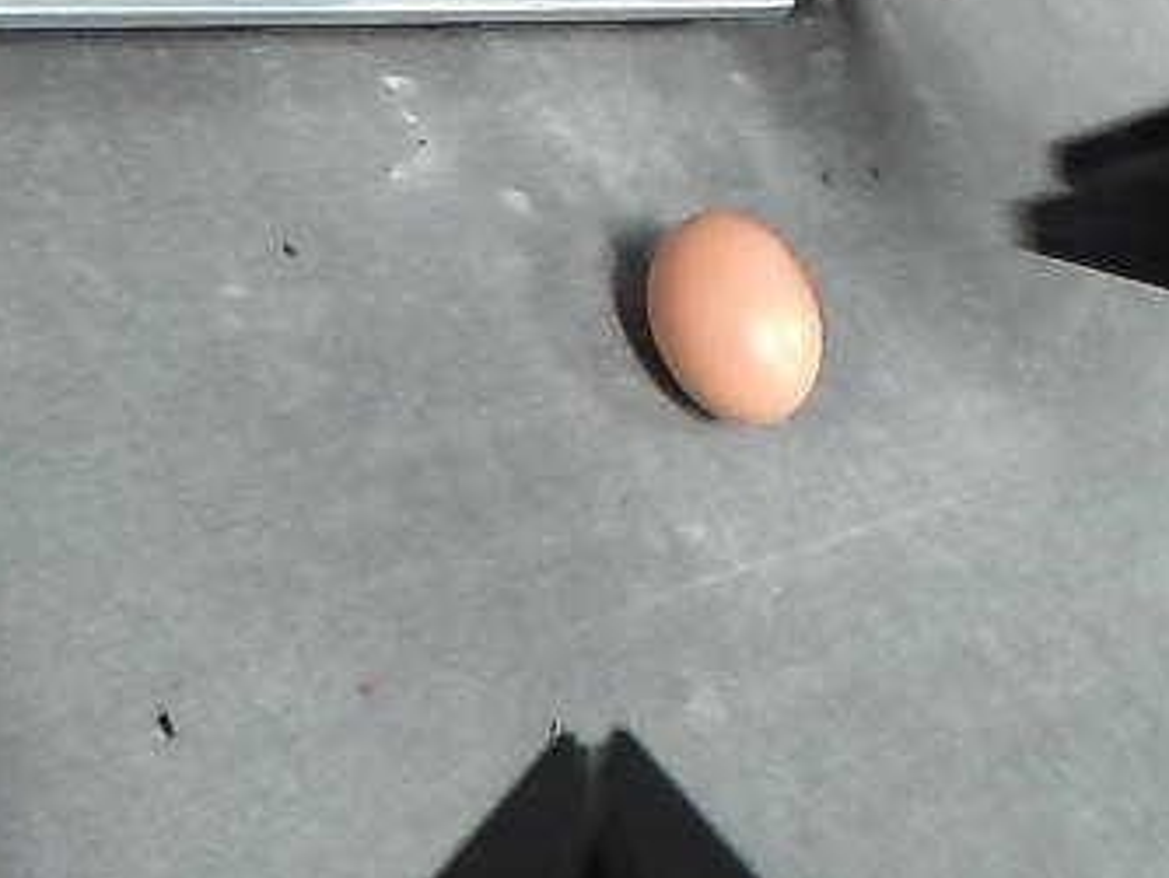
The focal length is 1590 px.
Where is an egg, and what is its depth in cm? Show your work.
Pixel: (729, 288)
Edge pixels: (735, 211), (735, 418)
Span in pixels = 418 − 211 = 207 px
Real span ≈ 5.7 cm
Depth = focal length × real span / span in pixels = 1590 × 5.7 / 207 = 43.8 cm
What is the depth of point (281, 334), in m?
0.372
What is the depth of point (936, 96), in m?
0.560
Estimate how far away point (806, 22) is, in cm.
54.0
